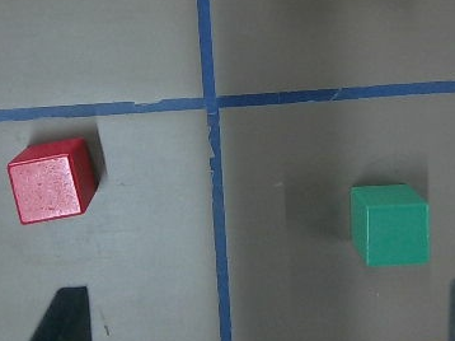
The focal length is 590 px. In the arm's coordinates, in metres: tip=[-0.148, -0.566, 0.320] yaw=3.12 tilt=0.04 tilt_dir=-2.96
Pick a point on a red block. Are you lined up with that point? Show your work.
Red block: at (54, 181)
Spot straight below the gripper: (222, 113)
Gap right in the image ≈ -0.128 m
Gap up in the image ≈ -0.041 m
Image right, in the arm's axes = (cos(yaw), sin(yaw)) = (cos(3.12), sin(3.12)) = (-1.000, 0.022)
Image up, in the arm's axes = (-sin(yaw), cos(yaw)) = (-0.022, -1.000)
Move = gap right * image right + gap up * image up = -0.128 * (-1.000, 0.022) + (-0.041) * (-0.022, -1.000) = (0.129, 0.038) m
Target = tip + move = (-0.148, -0.566) + (0.129, 0.038) = (-0.019, -0.528) m
Distance to move = sqrt(0.129^2 + 0.038^2) = 0.134 m
Lined up (within 0.02 m)? 0.134 >= 0.02, so no
